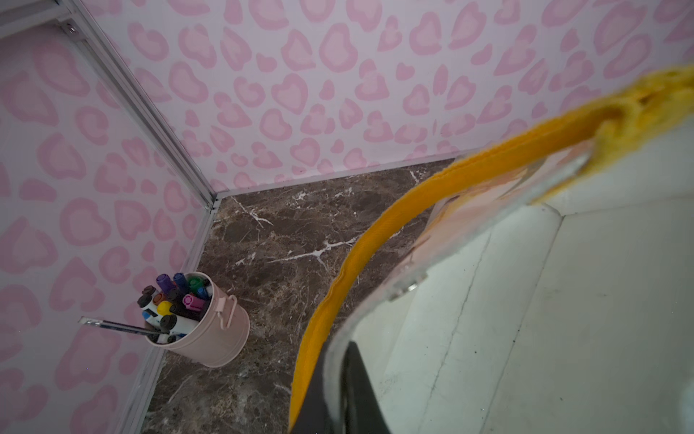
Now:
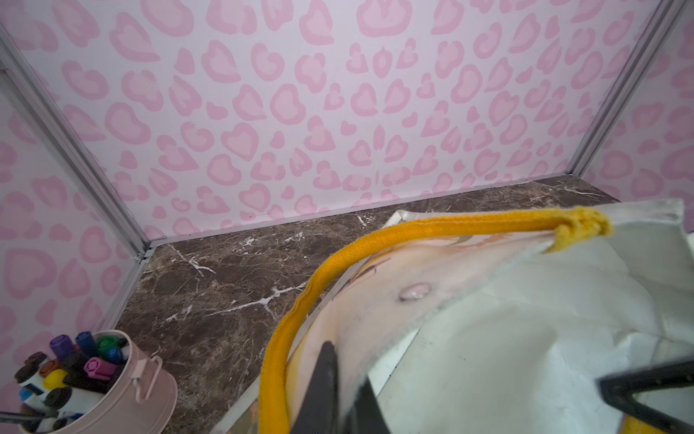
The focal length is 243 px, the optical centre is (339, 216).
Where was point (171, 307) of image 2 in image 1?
[239, 253]
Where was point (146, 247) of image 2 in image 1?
[214, 199]
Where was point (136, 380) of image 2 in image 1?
[219, 313]
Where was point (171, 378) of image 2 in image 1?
[244, 311]
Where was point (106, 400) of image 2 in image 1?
[200, 325]
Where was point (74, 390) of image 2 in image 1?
[178, 317]
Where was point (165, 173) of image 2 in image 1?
[223, 129]
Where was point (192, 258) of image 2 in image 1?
[252, 210]
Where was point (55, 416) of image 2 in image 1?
[168, 333]
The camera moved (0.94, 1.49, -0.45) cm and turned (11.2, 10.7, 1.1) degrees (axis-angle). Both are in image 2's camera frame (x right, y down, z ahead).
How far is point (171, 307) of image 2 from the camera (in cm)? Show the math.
Match in image 1: (239, 253)
Lens distortion: small
Corrected for the turn = (239, 253) rotated by (-11.2, -10.7, -1.1) degrees = (174, 314)
Shift in y = 314 − 307 = 7 px, too small to triangulate
Estimated depth ≈ 44.0 cm
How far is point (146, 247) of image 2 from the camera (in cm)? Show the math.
Match in image 1: (214, 199)
Lens distortion: small
Corrected for the turn = (214, 199) rotated by (-11.2, -10.7, -1.1) degrees = (149, 251)
Shift in y = 251 − 247 = 4 px, too small to triangulate
Estimated depth ≈ 58.8 cm
